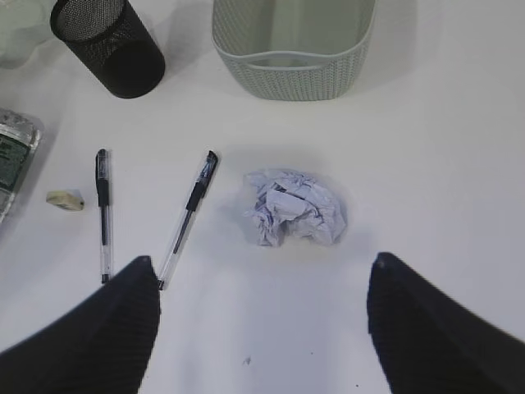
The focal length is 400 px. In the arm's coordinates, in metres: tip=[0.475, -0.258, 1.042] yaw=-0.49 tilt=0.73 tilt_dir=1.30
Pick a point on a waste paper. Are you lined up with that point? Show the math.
Waste paper: pixel (295, 209)
Spot straight below the gripper: (311, 286)
Gap right in the image ~ -0.008 m
Gap up in the image ~ 0.066 m
Image right, in the arm's axes = (cos(yaw), sin(yaw)) = (cos(-0.49), sin(-0.49)) = (0.882, -0.471)
Image up, in the arm's axes = (-sin(yaw), cos(yaw)) = (0.471, 0.882)
Move = gap right * image right + gap up * image up = -0.008 * (0.882, -0.471) + 0.066 * (0.471, 0.882) = (0.024, 0.062) m
New position = tip + move = (0.475, -0.258) + (0.024, 0.062) = (0.499, -0.196) m
Length of the move = sqrt(0.024**2 + 0.062**2) = 0.066 m
Lined up (within 0.02 m)? 0.066 >= 0.02, so no
